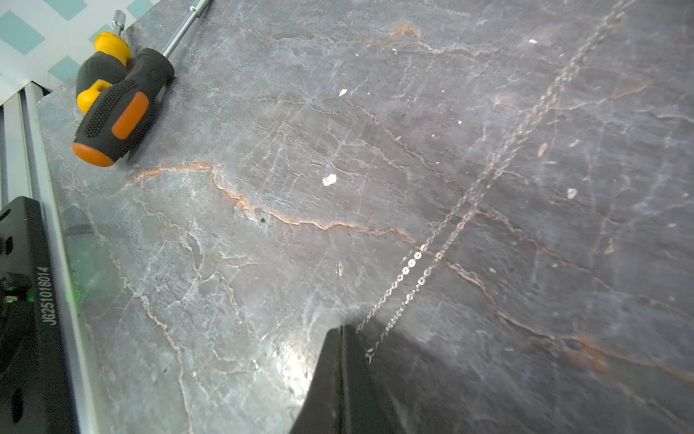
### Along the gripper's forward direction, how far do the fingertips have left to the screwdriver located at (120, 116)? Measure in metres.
0.120 metres.

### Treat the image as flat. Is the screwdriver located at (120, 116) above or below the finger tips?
Above.

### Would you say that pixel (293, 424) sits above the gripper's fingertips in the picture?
No.

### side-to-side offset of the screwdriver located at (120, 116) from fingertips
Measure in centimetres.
Left 16.1 centimetres.

